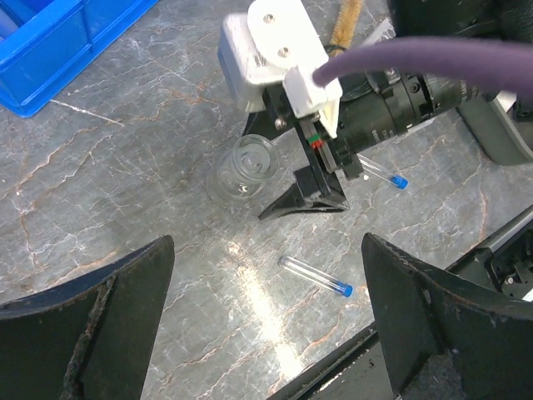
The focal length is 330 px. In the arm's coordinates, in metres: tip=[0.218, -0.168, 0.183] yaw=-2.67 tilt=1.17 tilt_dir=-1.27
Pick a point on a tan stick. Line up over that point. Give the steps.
Tan stick: at (349, 20)
Going straight down, the gripper lands at: (202, 265)
Gap right in the image ≈ 0.167 m
Gap up in the image ≈ 0.308 m
Image right, in the arm's axes = (cos(yaw), sin(yaw)) = (cos(-2.67), sin(-2.67)) = (-0.891, -0.454)
Image up, in the arm's axes = (-sin(yaw), cos(yaw)) = (0.454, -0.891)
Move = gap right × image right + gap up × image up = 0.167 × (-0.891, -0.454) + 0.308 × (0.454, -0.891) = (-0.009, -0.350) m
Goal = tip + move = (0.218, -0.168) + (-0.009, -0.350) = (0.209, -0.518) m
Length of the move = √((-0.009)² + (-0.350)²) = 0.350 m
Lined up before the move (within 0.02 m)? 0.350 ≥ 0.02, so no
